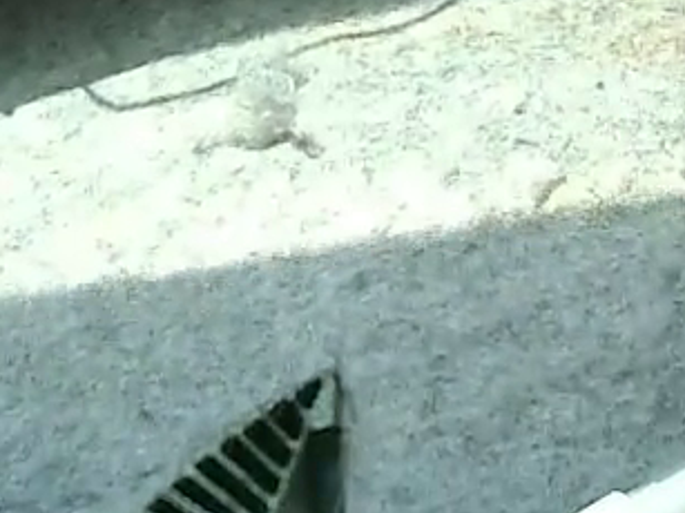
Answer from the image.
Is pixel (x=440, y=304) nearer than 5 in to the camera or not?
No
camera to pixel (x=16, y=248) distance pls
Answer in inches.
12.9
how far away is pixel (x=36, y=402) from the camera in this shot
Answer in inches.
11.4
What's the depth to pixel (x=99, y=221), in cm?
32.5
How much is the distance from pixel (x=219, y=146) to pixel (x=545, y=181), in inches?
4.3
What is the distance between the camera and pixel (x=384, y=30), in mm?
342
